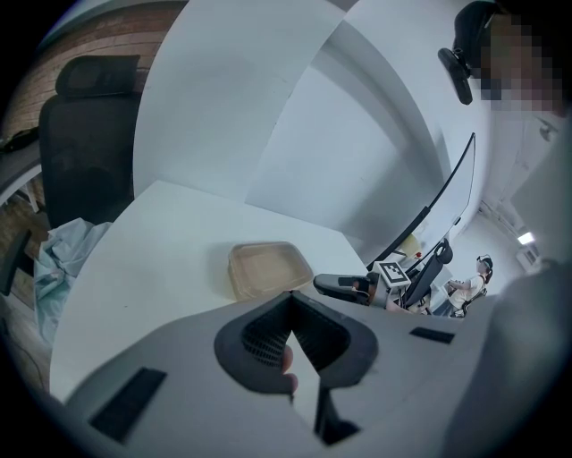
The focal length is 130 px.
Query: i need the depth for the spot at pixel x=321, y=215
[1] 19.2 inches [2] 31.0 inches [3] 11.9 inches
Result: 2
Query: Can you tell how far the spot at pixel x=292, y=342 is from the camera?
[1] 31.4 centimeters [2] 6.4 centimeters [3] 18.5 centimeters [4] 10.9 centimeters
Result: 3
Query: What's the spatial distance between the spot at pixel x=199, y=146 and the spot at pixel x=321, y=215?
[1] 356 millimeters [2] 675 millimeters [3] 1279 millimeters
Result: 2
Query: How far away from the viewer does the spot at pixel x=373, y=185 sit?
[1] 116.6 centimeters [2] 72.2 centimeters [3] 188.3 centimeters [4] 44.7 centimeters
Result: 2
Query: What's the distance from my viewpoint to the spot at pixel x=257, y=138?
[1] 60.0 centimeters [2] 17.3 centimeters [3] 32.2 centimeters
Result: 3
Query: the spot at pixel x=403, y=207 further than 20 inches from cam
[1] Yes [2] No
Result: 1
